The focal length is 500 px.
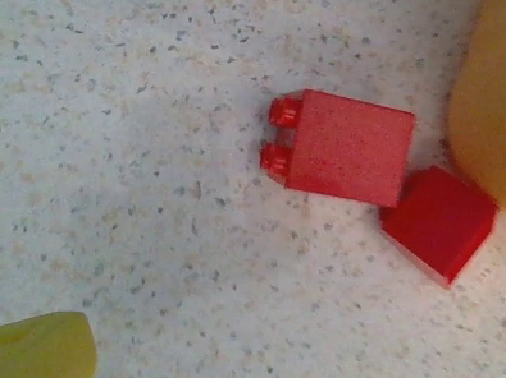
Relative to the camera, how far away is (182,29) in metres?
0.173

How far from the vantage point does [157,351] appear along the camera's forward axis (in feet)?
0.606

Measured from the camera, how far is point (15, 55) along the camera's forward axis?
0.548ft

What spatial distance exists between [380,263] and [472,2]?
0.368ft

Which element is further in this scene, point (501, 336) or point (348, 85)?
point (501, 336)

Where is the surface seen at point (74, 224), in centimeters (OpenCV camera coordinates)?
(-5.9, 1.1, 17.6)

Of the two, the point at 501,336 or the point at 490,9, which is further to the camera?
the point at 501,336

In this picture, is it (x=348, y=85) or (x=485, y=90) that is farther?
(x=348, y=85)

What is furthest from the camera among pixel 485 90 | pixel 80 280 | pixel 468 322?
pixel 468 322

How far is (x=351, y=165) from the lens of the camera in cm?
15.5

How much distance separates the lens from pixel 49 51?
168mm

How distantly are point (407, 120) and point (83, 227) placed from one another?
11.4cm

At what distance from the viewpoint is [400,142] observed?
6.16 inches

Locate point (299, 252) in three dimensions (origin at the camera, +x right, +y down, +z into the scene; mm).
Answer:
(18, 24, 188)

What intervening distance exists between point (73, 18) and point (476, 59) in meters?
0.139

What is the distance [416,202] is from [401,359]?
0.224ft

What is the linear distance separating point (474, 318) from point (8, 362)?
0.596 ft

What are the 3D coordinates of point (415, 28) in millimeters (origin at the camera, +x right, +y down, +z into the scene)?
(63, -63, 185)

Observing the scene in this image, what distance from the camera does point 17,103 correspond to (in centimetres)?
16.9

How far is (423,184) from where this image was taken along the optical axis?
7.03 inches

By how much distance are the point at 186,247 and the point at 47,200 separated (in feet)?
0.157

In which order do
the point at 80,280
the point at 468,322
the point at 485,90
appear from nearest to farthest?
1. the point at 485,90
2. the point at 80,280
3. the point at 468,322

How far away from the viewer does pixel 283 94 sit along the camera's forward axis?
7.11 inches
